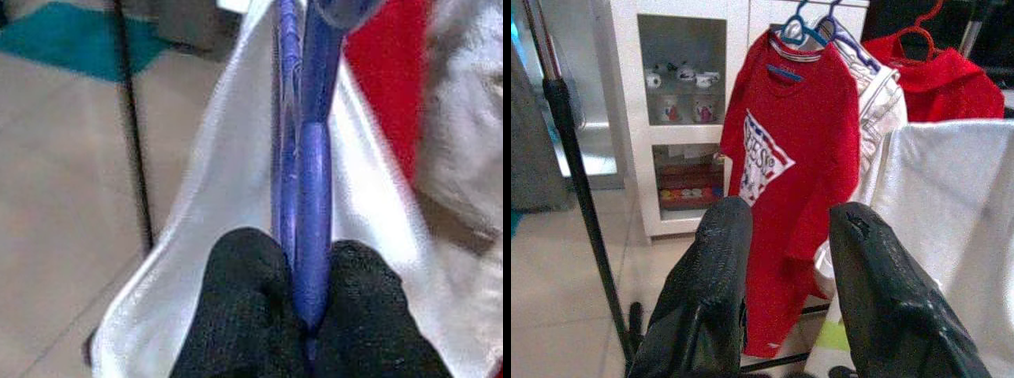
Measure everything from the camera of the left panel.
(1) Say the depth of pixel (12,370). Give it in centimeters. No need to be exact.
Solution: 93 centimeters
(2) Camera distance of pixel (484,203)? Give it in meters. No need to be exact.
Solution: 0.45 meters
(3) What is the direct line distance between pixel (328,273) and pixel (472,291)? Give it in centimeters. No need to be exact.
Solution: 44 centimeters
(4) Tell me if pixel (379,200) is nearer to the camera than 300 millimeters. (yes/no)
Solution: Yes
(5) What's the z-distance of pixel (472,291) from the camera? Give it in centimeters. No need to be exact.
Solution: 47 centimeters
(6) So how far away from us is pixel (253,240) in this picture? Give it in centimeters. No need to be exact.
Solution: 9 centimeters
